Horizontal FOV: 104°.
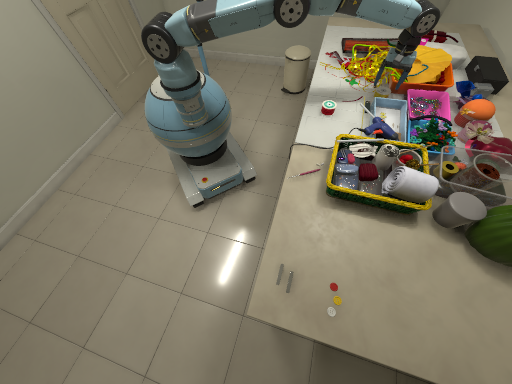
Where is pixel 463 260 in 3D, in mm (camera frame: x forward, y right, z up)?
(555, 573, -189)

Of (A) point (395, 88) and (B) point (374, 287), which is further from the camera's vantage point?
(A) point (395, 88)

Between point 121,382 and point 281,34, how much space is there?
10.277ft

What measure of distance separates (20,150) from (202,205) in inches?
52.56

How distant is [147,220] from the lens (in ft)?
4.921

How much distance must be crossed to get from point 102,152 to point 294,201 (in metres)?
2.031

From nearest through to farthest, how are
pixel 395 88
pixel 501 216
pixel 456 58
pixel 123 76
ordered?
pixel 501 216 < pixel 395 88 < pixel 456 58 < pixel 123 76

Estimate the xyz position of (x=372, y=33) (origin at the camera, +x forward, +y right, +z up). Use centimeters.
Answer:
(124.5, 72.2, 98.2)

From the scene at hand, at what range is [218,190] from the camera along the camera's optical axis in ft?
4.804

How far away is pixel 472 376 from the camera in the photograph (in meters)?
0.435

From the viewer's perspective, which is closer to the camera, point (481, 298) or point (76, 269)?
point (481, 298)

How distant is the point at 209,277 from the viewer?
50.01 inches

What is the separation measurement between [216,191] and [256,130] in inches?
31.78

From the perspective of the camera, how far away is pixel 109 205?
158.7cm

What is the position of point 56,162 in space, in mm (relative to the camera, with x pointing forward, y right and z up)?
(1657, -1646, 243)

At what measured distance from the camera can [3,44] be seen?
125.1 centimetres

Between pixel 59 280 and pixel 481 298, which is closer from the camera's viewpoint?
pixel 481 298

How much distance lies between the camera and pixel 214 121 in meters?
1.159

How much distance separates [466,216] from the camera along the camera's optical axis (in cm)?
53.1

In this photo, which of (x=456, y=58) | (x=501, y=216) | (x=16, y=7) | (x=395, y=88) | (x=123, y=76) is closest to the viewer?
(x=501, y=216)

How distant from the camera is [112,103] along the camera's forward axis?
198.5 centimetres

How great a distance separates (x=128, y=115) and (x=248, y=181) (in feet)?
5.306

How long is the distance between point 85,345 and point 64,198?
114.0 cm
